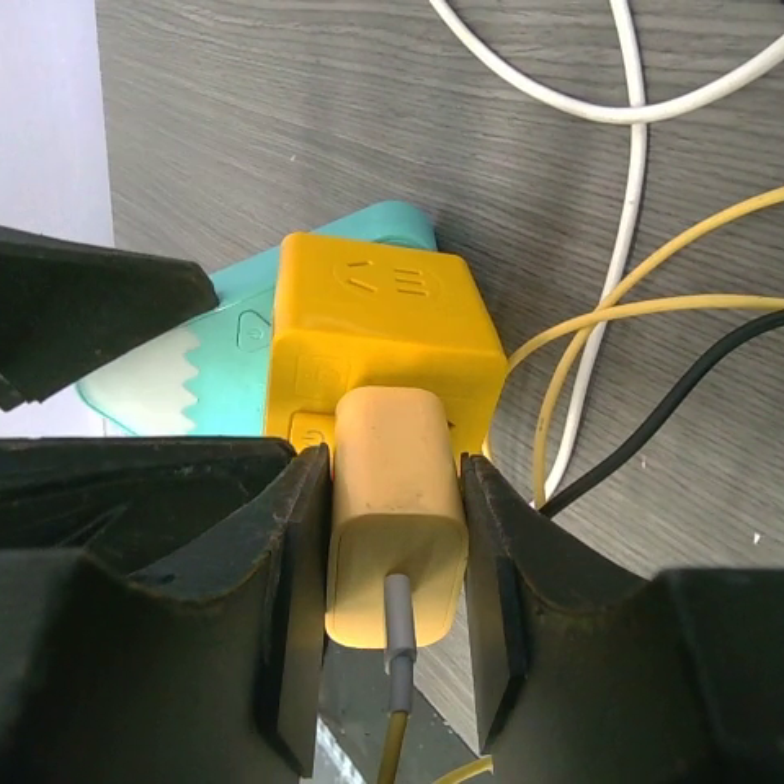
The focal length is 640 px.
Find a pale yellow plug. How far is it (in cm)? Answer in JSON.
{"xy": [397, 497], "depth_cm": 12.1}
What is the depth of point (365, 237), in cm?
20.6
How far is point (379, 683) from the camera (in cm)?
33.1
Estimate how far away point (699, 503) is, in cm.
17.3
